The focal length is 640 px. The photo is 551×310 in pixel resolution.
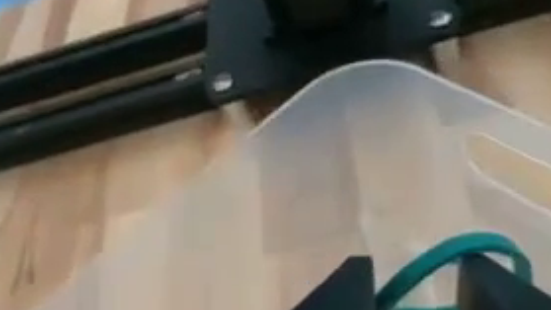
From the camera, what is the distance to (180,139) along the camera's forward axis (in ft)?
1.098

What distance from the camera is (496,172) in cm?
24.7

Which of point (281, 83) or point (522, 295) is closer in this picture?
point (522, 295)

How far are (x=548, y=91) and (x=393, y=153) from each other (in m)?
0.073

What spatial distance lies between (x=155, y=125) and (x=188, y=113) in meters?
0.020

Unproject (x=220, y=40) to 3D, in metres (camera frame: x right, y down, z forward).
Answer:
(-0.027, -0.059, 0.339)

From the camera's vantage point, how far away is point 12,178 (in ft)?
1.192

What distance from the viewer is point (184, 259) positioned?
0.276 metres

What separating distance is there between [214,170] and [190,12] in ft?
0.385

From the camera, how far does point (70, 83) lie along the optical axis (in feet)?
1.288

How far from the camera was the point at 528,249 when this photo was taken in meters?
0.219

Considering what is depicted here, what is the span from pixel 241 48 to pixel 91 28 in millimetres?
164

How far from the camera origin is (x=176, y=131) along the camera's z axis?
13.37 inches

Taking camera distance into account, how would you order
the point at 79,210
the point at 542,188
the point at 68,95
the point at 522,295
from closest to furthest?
the point at 522,295, the point at 542,188, the point at 79,210, the point at 68,95

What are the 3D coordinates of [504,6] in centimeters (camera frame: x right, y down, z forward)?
(11.2, -7.3, 30.2)

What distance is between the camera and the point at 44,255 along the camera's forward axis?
31.0cm

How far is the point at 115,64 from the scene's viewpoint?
1.266 ft

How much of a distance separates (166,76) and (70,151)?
6.6 centimetres

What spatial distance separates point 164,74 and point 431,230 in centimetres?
18.0

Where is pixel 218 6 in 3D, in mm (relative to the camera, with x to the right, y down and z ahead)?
(-30, -82, 364)

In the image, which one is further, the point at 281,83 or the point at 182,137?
the point at 182,137

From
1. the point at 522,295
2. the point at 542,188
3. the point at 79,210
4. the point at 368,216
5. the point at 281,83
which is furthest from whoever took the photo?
the point at 79,210

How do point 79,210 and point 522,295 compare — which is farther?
point 79,210
